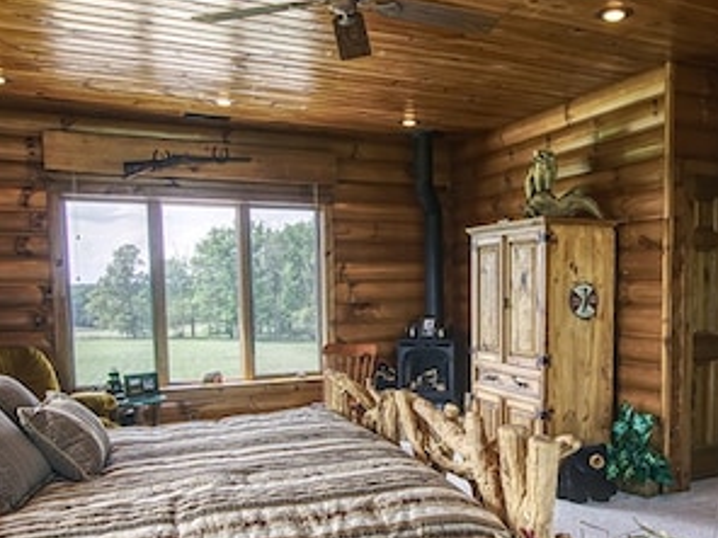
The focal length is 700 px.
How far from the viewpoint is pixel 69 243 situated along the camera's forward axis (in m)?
6.24

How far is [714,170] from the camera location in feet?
15.3

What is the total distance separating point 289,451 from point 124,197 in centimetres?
407

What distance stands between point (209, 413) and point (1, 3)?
3577mm

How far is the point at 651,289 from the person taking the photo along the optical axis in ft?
15.2

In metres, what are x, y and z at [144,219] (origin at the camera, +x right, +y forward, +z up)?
(-1.79, 6.42, 0.39)

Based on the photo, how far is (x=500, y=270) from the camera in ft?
16.9

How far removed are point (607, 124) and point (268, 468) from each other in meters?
3.79

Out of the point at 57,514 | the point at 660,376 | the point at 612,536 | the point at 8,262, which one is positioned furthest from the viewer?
the point at 8,262

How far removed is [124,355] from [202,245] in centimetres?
115

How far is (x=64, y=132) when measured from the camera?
6.14 metres

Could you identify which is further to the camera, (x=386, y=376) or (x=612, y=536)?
(x=386, y=376)

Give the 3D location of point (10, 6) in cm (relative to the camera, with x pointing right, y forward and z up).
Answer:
(-168, 394, 128)

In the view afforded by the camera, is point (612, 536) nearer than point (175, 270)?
Yes

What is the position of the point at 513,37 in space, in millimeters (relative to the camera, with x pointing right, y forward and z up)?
(913, 4121, 1328)

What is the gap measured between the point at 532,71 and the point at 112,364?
419 centimetres

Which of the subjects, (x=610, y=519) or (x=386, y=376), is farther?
(x=386, y=376)

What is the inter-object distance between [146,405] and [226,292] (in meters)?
1.33

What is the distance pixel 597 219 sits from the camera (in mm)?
4886

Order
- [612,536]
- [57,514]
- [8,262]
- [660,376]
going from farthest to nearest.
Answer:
[8,262] > [660,376] > [612,536] > [57,514]

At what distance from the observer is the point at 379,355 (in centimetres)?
688

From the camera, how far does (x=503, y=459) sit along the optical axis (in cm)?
225

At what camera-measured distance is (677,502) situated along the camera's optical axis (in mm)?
4231
